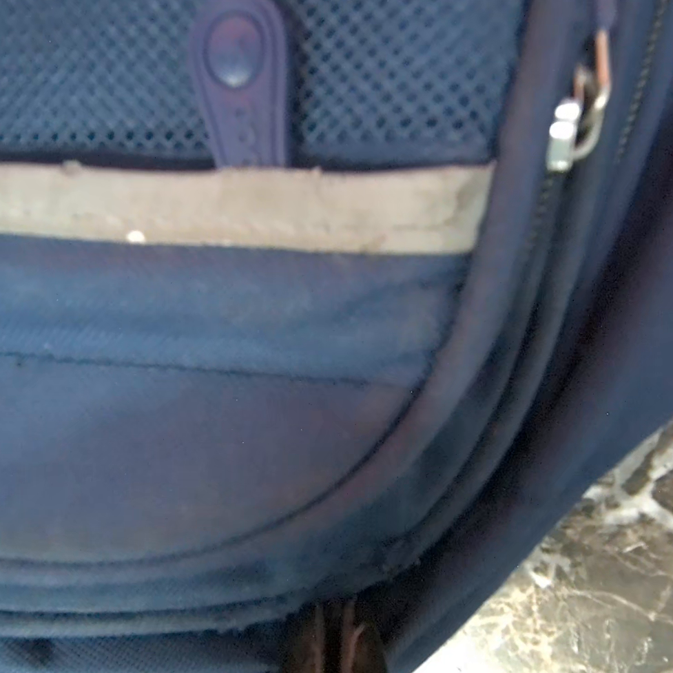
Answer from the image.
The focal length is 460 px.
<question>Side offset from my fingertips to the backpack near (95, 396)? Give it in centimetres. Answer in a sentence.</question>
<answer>The left/right displacement of the backpack near (95, 396) relative to the tool tip is 3.6cm left.</answer>
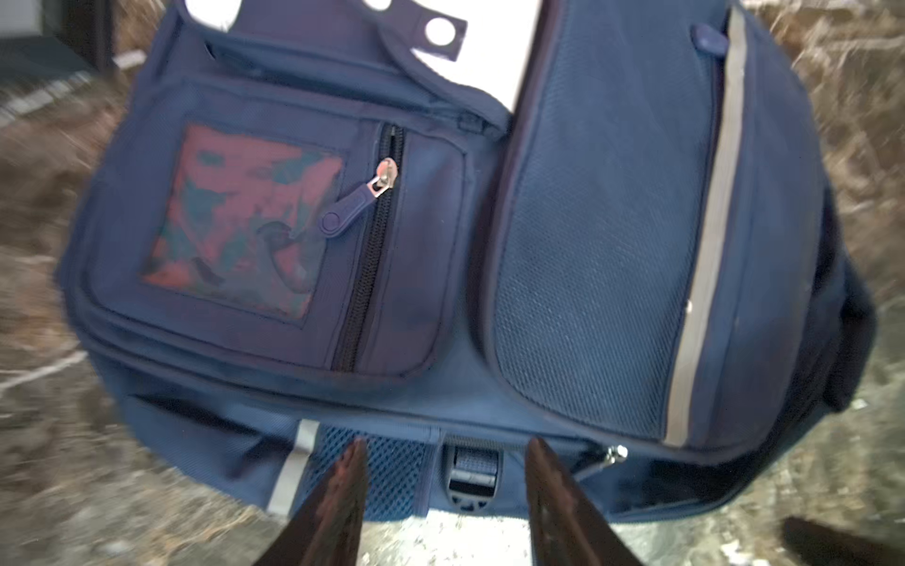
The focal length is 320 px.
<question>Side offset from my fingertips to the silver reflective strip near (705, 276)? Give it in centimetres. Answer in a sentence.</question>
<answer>The left/right displacement of the silver reflective strip near (705, 276) relative to the tool tip is 12.8cm right.</answer>
